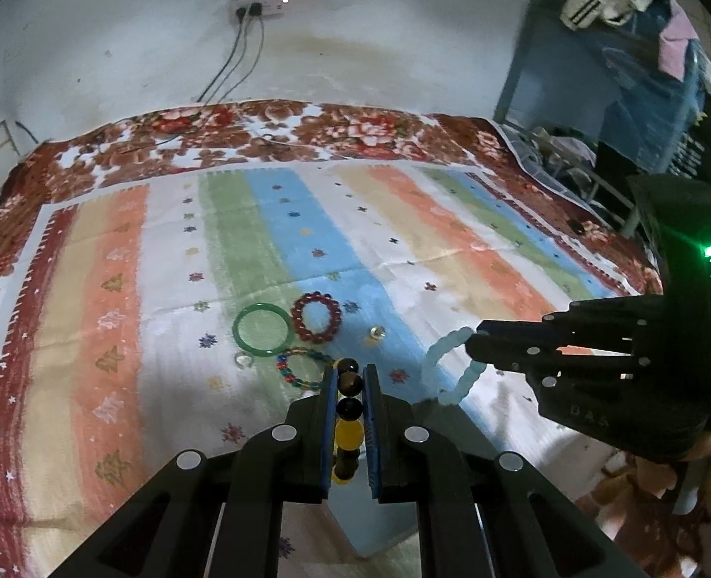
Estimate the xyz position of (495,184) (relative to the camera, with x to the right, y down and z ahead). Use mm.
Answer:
(504, -381, 982)

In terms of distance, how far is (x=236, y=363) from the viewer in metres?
0.31

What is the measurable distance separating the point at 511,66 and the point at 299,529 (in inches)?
71.27

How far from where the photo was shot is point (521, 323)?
0.552 feet

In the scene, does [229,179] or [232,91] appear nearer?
[229,179]

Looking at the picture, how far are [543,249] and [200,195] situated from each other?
2.647 ft

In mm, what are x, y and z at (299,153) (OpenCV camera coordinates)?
(-154, -381, 791)

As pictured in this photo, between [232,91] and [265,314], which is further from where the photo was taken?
[232,91]

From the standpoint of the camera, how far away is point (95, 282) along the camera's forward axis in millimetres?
337

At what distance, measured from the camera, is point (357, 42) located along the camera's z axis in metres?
0.87

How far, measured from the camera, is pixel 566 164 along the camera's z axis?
1.17 metres

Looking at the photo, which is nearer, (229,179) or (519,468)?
(519,468)

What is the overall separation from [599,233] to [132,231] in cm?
131.2

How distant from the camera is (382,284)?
0.45m

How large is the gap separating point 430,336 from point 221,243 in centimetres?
34.8

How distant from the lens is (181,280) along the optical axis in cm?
38.1

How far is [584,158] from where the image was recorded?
3.760ft

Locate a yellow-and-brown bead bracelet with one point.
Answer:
(348, 411)
